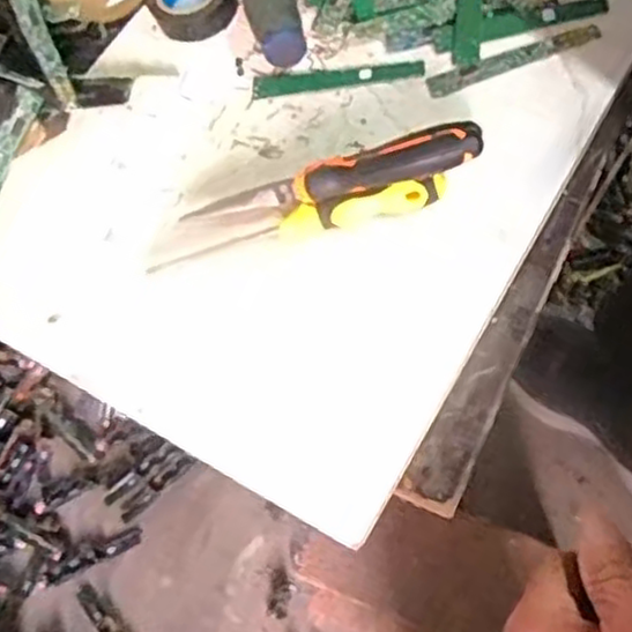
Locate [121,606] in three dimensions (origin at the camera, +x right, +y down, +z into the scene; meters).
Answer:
(-0.184, 0.279, 0.814)

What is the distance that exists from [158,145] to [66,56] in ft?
0.35

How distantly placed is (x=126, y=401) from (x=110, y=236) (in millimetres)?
99

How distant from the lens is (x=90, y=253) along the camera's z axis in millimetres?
449

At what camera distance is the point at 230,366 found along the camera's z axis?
15.80 inches

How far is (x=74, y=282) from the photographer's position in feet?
1.46

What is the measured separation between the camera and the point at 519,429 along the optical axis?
0.77m

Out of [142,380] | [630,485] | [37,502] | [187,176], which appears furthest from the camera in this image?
[37,502]

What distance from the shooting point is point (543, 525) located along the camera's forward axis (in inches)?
29.24

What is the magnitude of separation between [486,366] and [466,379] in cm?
1.2

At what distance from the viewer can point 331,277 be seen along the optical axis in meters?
0.41

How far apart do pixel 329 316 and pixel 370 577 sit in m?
0.34

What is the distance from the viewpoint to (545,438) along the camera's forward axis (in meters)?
0.77

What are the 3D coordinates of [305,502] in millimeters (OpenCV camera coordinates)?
(-4, 82, 363)

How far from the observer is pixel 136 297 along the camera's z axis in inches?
16.78

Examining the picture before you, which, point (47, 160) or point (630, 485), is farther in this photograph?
point (630, 485)

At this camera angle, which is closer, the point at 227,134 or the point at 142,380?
the point at 142,380

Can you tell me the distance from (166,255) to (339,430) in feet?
0.42

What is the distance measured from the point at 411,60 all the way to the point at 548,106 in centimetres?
8.3

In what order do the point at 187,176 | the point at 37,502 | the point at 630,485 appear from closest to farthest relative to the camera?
1. the point at 187,176
2. the point at 630,485
3. the point at 37,502

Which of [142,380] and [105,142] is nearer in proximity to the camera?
[142,380]

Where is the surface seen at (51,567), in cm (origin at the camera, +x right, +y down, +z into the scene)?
(-25.5, 24.6, 83.5)

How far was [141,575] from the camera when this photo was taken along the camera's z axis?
0.82 meters
